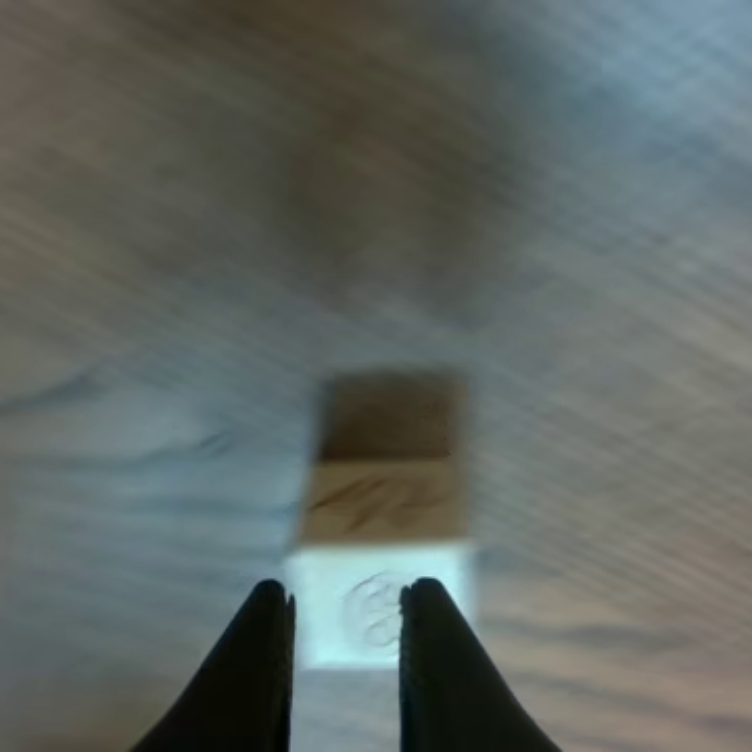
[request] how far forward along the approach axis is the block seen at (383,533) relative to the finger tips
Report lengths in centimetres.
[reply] Approximately 2.7 centimetres.
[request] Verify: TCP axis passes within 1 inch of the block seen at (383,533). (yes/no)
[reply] Yes
